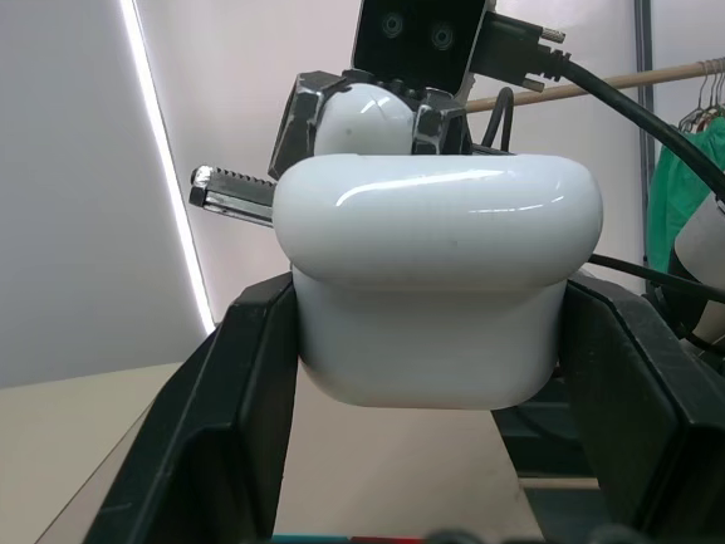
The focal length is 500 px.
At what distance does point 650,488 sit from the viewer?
0.207ft

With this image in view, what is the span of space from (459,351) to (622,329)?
2.8 cm

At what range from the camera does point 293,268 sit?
0.091m

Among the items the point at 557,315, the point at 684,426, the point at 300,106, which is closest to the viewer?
the point at 684,426

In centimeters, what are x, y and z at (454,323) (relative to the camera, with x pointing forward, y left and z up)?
(8.7, -1.6, -0.9)

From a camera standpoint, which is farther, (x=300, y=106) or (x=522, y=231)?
(x=300, y=106)

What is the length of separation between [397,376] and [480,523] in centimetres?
29.9

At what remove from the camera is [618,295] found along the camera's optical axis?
0.078m

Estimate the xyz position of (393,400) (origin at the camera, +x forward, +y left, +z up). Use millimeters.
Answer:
(95, -6, -25)

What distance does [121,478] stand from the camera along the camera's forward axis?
0.197 ft

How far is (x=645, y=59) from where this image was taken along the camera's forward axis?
98.7 centimetres

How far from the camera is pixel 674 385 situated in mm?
60

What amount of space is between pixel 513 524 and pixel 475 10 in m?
0.316

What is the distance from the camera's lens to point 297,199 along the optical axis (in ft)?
0.252

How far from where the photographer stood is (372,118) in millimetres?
137

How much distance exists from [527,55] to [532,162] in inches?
4.86

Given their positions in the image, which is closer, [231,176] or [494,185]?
[494,185]

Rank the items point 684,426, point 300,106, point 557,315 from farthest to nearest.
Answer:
point 300,106
point 557,315
point 684,426

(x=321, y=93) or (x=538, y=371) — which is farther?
(x=321, y=93)

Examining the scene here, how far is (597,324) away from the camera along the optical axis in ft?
0.254

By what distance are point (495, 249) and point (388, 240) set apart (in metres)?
0.016

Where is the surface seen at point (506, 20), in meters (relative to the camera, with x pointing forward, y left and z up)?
(0.175, -0.053, 0.092)

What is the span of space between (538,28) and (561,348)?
134 millimetres
